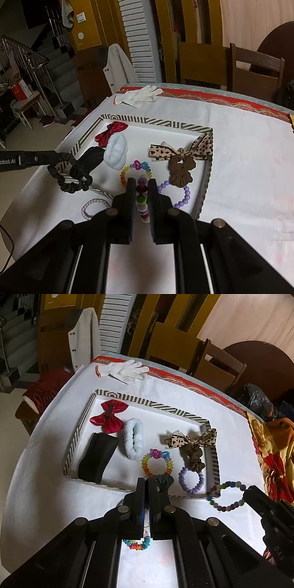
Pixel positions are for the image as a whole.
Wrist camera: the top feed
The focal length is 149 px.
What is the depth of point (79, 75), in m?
1.063
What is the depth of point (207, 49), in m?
0.727
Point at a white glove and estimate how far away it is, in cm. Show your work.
Location: (138, 96)
Opposite edges: (114, 105), (162, 91)
Size in the image = sqrt((162 - 114)**2 + (105 - 91)**2) = 50 px
Physical size ~ 19.5 cm
Depth = focal length * physical size / size in the image = 149 * 19.5 / 50 = 58.1 cm
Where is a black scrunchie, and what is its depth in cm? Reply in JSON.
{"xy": [70, 176], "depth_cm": 31.2}
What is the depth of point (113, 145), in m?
0.336
